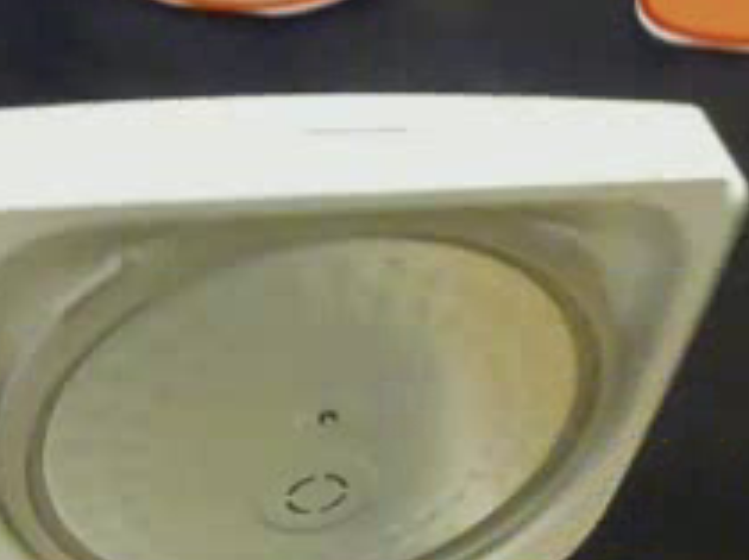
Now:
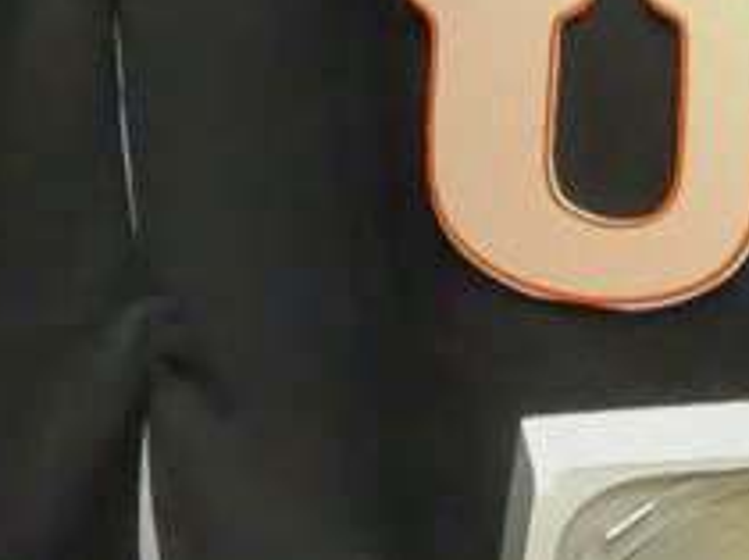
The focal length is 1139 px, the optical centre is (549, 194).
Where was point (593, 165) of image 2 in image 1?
out of view
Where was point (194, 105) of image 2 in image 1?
out of view
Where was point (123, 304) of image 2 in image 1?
out of view
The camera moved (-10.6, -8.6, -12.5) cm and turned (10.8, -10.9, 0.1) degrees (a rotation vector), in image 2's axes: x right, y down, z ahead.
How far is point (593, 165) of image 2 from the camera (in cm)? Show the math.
Match in image 1: out of view, so can't triangulate
Depth by eye ~ 89.1 cm
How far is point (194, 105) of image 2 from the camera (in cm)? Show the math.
Match in image 1: out of view, so can't triangulate
Depth by eye ~ 99.9 cm
